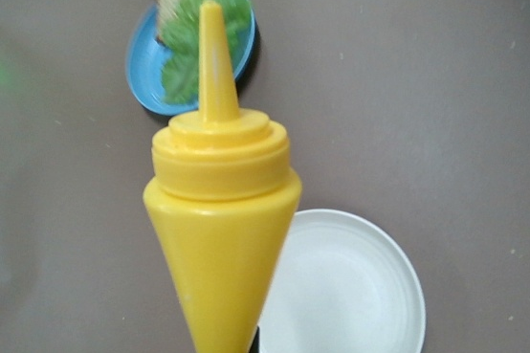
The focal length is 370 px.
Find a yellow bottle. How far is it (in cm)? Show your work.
Position in the image: (220, 197)
Edge pixels: (144, 201), (284, 238)
Span in pixels = √((284 - 144)² + (238 - 201)²) = 145 px
Physical span ≈ 3.7 cm
Depth = focal length · physical span / span in pixels = 370 · 3.7 / 145 = 9.4 cm
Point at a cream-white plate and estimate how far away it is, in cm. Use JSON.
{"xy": [343, 317], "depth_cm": 36.5}
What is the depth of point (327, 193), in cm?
39.8
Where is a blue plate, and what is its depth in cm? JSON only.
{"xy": [146, 57], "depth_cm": 51.8}
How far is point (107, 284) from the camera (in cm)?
49.3
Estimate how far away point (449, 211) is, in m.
0.350
